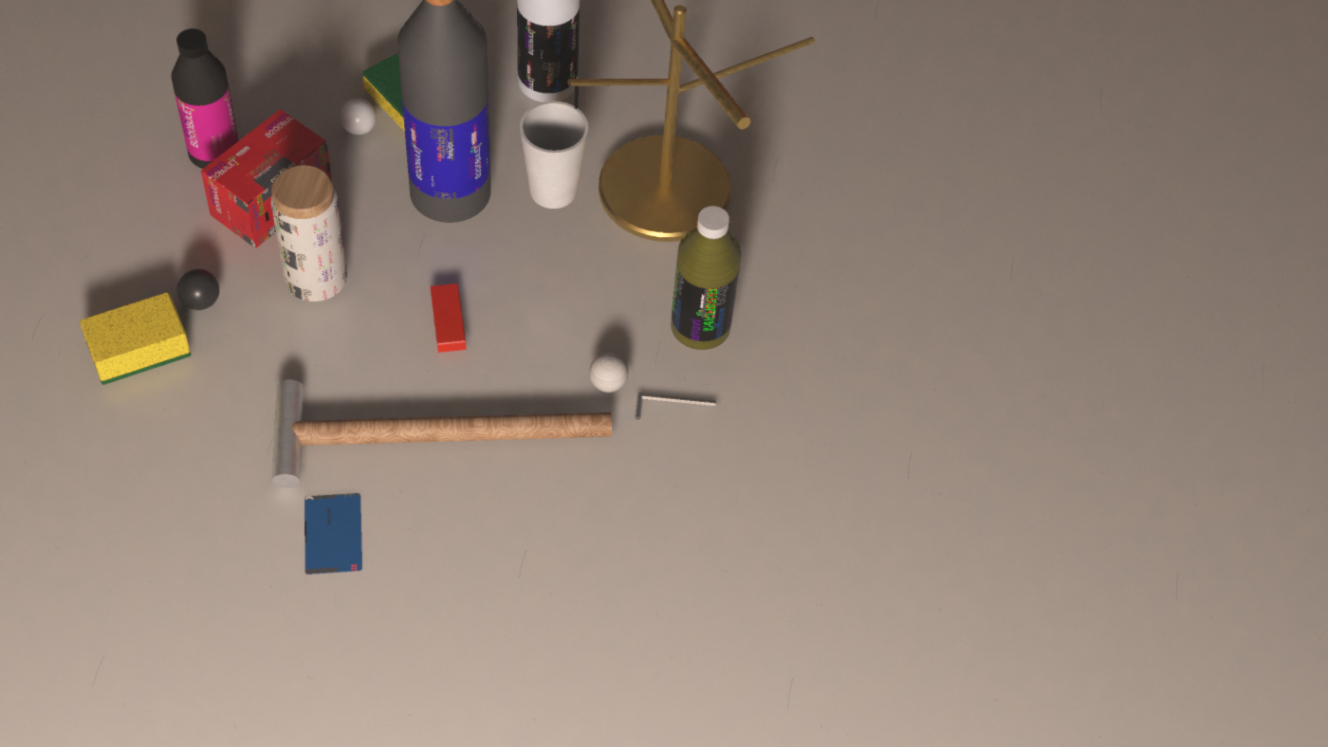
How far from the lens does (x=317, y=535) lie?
187.8cm

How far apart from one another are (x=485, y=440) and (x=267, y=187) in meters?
0.357

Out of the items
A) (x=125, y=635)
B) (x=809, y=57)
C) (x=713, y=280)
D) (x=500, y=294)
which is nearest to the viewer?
(x=125, y=635)

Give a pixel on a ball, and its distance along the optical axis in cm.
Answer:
(608, 373), 196.0 cm

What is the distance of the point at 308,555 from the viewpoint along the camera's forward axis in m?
1.865

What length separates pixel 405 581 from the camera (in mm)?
1856

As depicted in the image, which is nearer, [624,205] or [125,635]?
[125,635]

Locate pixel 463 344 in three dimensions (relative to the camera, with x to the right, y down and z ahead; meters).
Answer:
(-0.205, -0.030, 2.001)

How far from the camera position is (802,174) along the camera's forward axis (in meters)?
2.168

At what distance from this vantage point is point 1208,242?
2146 mm

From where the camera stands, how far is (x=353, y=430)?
1919 mm

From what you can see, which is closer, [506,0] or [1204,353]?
[1204,353]

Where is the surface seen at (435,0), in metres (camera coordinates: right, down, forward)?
(-0.218, -0.357, 1.870)

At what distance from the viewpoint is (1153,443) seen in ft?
6.536

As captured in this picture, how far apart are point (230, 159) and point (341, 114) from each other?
15.7cm

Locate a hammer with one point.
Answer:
(410,429)

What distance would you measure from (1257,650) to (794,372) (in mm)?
528

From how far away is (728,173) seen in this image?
214.9 cm

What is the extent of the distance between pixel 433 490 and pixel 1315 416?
0.906 m
